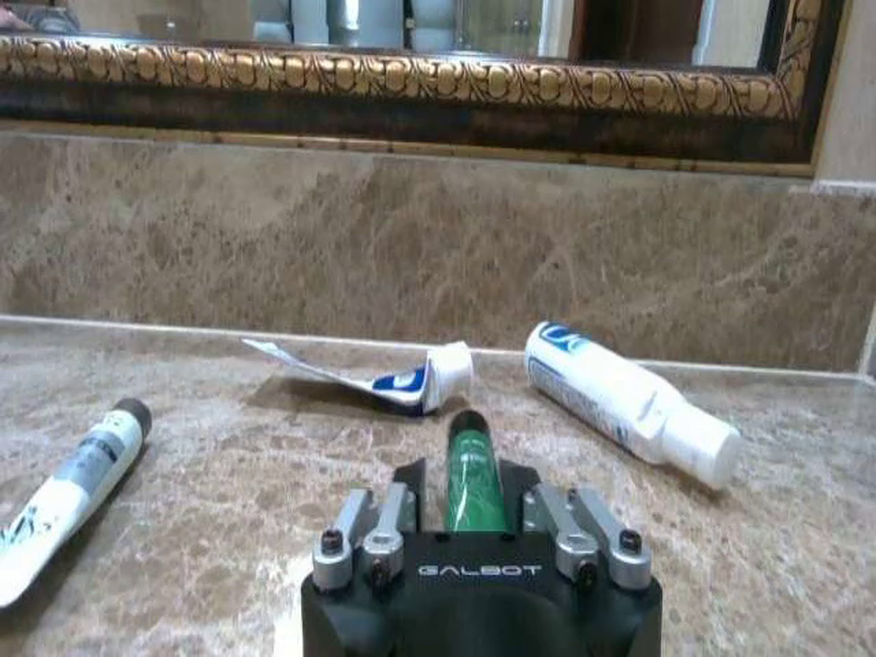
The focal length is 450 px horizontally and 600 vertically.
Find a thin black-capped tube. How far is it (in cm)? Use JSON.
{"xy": [77, 479], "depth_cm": 18.9}
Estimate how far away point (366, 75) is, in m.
0.340
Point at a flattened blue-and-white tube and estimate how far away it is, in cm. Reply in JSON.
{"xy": [405, 385], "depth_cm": 29.8}
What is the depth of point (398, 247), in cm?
37.7
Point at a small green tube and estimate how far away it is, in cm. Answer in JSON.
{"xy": [472, 482], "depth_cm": 19.9}
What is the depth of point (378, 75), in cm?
33.9
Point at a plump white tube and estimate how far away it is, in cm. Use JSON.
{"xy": [626, 403], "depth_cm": 25.5}
